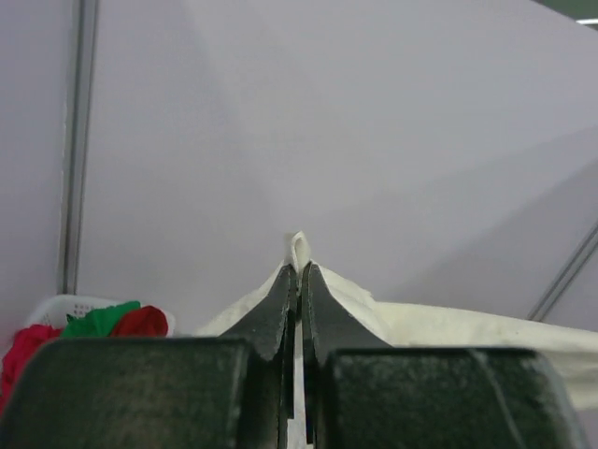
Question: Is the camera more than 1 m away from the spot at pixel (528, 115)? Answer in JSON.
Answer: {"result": false}

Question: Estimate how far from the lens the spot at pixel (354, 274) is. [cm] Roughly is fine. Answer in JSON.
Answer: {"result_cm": 91}

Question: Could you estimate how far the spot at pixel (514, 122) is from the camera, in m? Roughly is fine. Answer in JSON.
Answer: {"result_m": 0.78}

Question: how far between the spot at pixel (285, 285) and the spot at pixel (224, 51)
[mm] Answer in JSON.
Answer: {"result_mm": 651}

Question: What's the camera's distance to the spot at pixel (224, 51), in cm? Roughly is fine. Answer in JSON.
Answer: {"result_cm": 66}

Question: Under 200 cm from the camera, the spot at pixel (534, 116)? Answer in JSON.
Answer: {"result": true}

